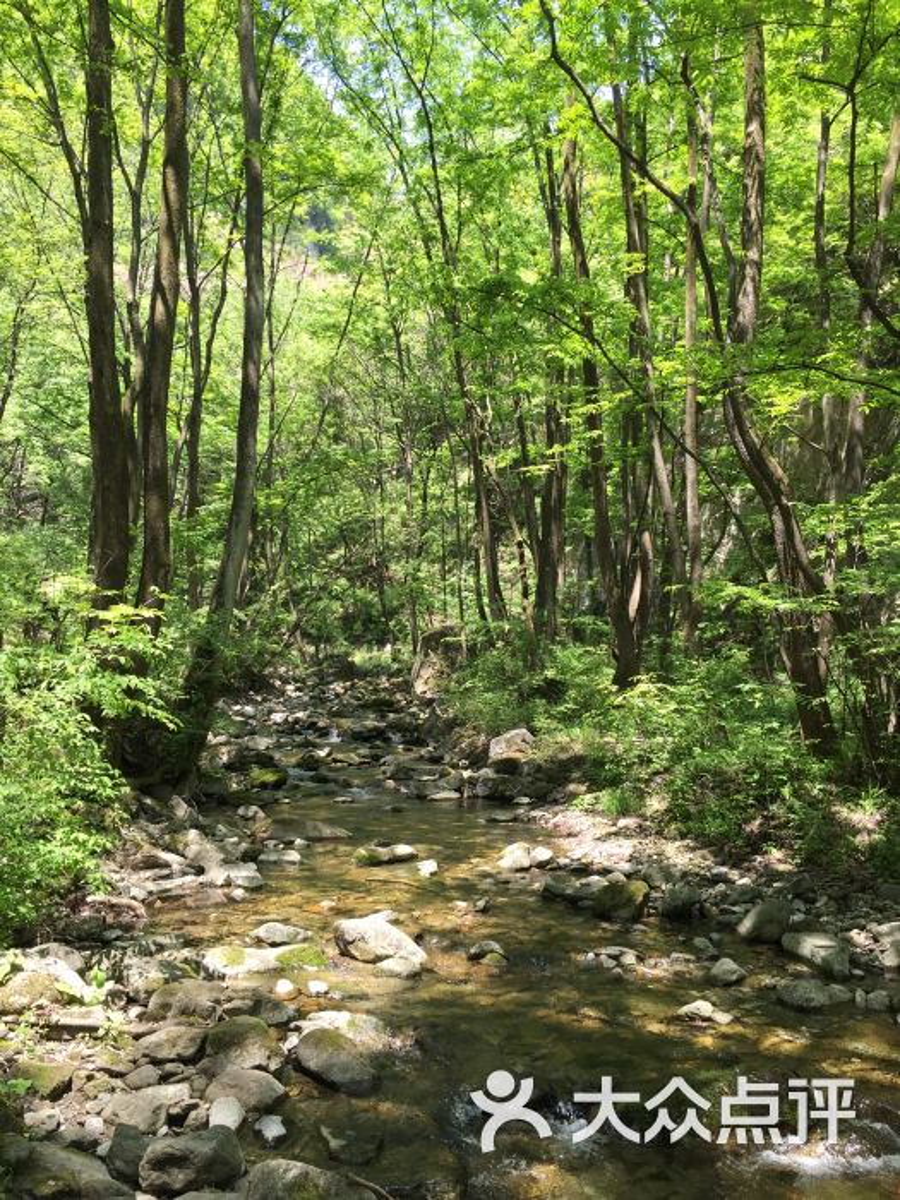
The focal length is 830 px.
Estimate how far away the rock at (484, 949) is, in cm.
674.2
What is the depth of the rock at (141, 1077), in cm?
430.9
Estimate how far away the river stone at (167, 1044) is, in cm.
462.9
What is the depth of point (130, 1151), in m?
3.64
